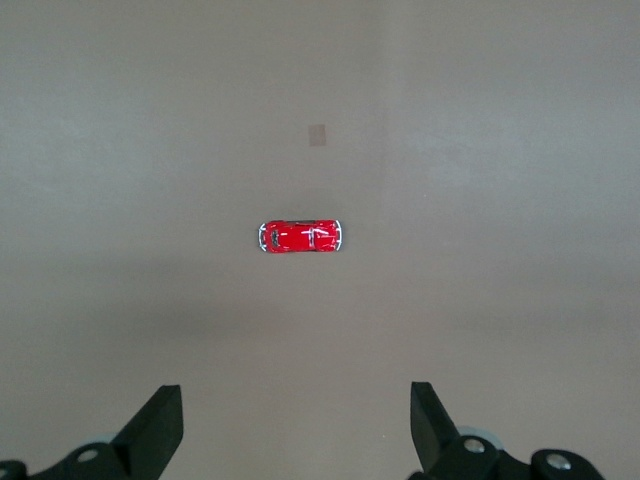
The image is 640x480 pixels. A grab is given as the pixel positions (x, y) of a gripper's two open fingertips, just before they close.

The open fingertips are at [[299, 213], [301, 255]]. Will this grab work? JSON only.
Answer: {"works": true}

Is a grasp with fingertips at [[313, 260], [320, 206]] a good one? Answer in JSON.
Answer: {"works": true}

